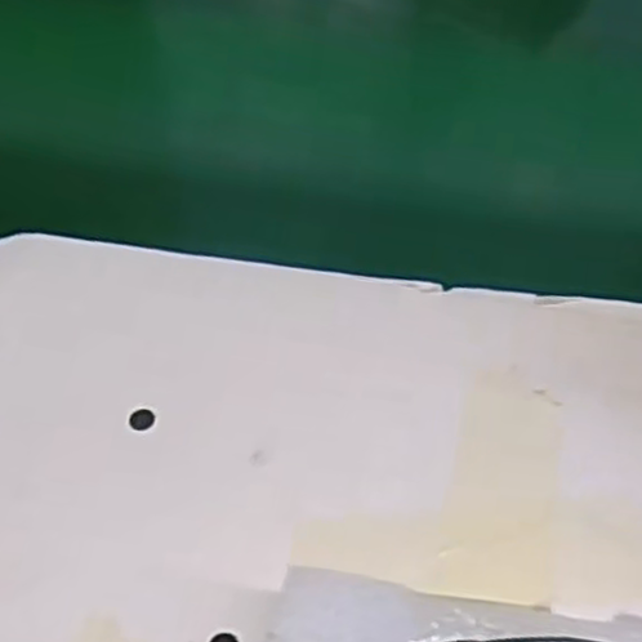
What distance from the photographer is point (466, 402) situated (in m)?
0.389

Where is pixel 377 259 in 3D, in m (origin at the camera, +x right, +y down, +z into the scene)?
(0.085, -0.091, 1.307)

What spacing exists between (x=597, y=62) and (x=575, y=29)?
0.187 feet

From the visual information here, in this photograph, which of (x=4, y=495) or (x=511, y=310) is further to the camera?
(x=511, y=310)

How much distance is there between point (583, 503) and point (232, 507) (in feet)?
0.460

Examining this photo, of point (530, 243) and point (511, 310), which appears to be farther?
point (530, 243)

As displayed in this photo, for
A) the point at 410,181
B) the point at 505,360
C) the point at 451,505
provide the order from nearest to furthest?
the point at 451,505 < the point at 505,360 < the point at 410,181

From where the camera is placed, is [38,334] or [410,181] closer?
[38,334]

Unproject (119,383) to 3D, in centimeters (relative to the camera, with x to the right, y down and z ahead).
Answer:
(-8.7, 2.7, 40.9)

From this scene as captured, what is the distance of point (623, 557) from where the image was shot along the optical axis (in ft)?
1.099

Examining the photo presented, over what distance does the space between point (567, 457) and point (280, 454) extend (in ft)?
0.393

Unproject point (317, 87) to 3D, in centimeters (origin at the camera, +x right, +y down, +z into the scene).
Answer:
(-0.2, -32.5, 123.8)

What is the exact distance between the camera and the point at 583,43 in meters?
1.167

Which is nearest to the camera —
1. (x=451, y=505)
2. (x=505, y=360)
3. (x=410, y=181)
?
(x=451, y=505)

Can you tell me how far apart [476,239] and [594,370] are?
2.966 ft

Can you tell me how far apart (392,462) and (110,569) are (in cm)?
11.6

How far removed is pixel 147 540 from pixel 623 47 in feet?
3.416

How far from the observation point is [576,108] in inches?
47.70

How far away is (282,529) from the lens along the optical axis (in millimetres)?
357

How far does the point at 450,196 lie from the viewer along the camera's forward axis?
1.267 m

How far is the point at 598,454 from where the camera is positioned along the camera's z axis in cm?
36.6

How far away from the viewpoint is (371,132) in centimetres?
125.3

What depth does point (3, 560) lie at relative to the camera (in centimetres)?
35.7
